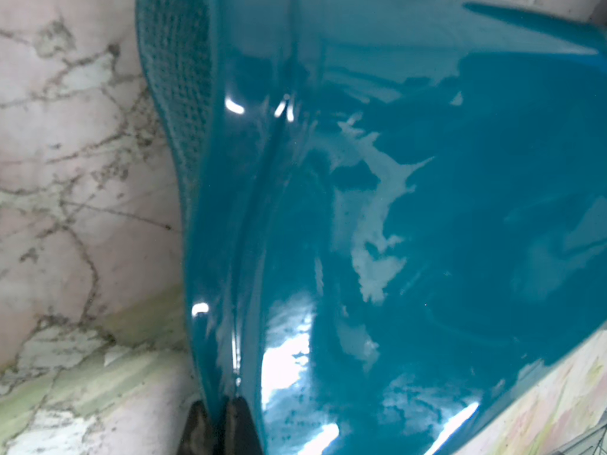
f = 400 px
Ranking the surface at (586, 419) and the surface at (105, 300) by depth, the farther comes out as the surface at (586, 419).
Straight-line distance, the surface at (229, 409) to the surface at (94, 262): 4.4 centimeters.
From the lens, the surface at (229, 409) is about 9.0 centimeters away.
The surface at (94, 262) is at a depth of 8.7 centimeters.
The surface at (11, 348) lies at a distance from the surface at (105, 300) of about 2.3 centimeters.
